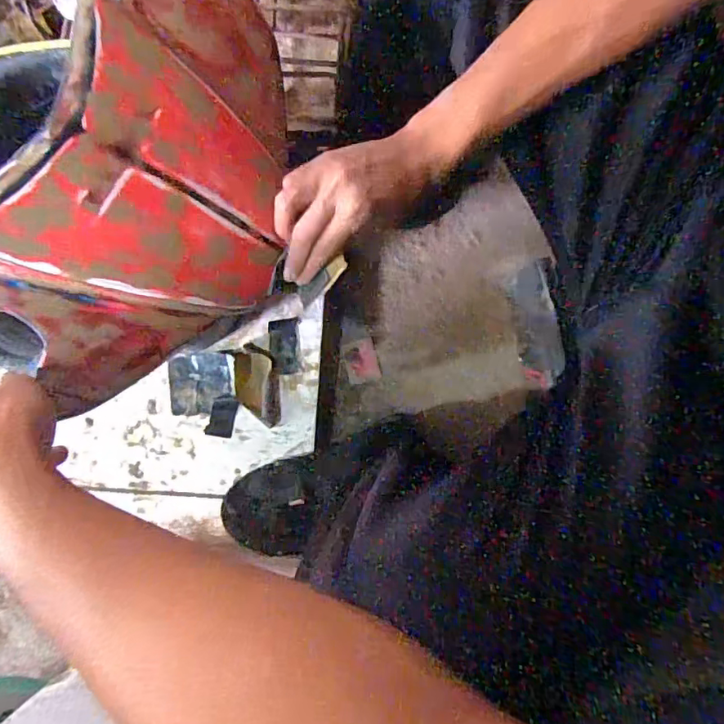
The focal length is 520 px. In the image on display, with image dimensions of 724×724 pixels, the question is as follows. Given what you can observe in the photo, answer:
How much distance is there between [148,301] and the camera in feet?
1.195

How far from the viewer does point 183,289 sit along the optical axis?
37.2 centimetres

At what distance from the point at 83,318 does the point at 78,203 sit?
0.253 feet

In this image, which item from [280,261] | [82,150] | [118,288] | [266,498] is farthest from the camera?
[266,498]

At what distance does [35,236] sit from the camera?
1.037 feet

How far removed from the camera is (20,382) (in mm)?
337

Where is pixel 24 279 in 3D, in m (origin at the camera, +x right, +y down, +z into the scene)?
(-0.220, -0.055, 0.326)

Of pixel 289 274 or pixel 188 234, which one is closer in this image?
pixel 188 234

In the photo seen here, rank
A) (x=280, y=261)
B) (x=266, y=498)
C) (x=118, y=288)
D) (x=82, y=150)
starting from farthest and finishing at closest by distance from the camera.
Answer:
(x=266, y=498) → (x=280, y=261) → (x=118, y=288) → (x=82, y=150)

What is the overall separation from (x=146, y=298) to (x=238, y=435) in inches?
14.23

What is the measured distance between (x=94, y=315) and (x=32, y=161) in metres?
0.104

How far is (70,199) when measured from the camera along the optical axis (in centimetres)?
31.7

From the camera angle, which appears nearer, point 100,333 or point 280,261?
point 100,333

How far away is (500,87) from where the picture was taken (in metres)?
0.346

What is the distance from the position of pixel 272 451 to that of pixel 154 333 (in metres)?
0.346

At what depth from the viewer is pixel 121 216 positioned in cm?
33.5

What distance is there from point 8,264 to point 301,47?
2.085ft

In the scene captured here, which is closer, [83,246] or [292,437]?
[83,246]

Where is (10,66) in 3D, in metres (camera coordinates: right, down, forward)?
(-0.340, -0.286, 0.465)

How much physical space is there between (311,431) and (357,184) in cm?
41.5

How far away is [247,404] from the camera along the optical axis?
2.296 ft

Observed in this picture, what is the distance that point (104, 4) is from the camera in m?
0.327

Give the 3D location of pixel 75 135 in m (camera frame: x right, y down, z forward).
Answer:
(-0.181, -0.144, 0.309)
